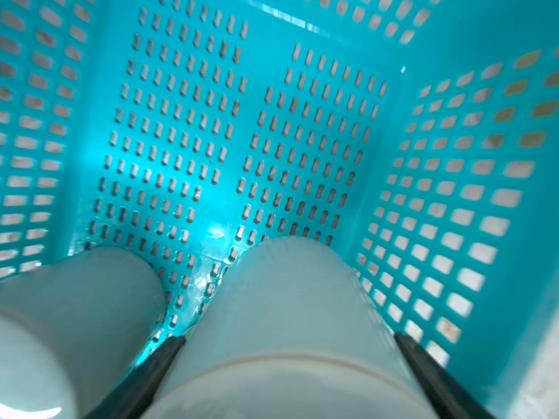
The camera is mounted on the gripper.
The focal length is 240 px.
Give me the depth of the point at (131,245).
17.9 cm

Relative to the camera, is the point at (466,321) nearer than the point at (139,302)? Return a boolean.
true

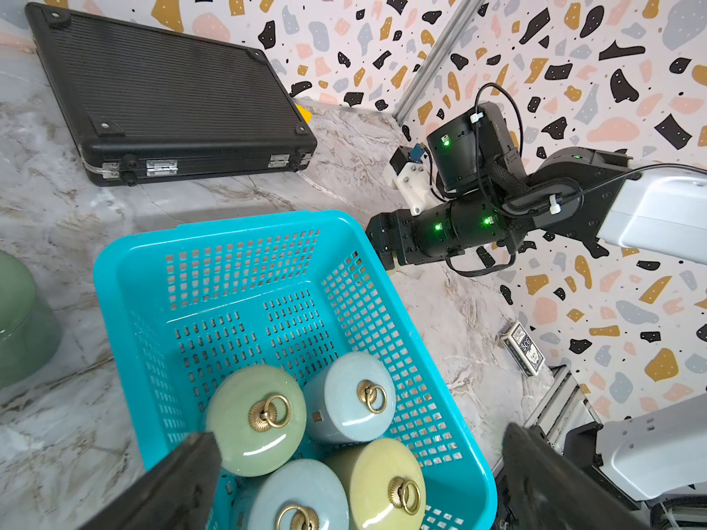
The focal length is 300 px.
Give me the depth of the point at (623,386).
57.5 cm

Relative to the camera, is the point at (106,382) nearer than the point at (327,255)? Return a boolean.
true

